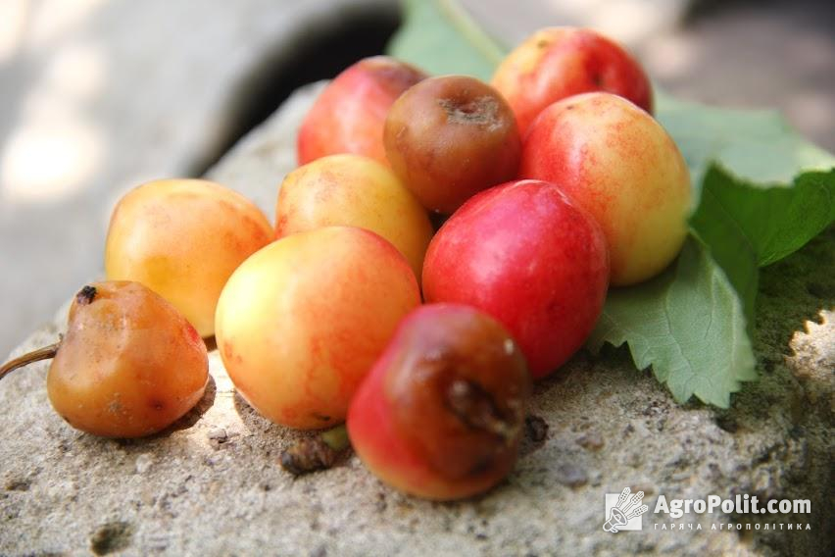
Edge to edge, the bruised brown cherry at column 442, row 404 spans 2.0 centimeters.
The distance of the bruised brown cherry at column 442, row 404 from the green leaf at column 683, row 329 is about 4.2 centimeters.
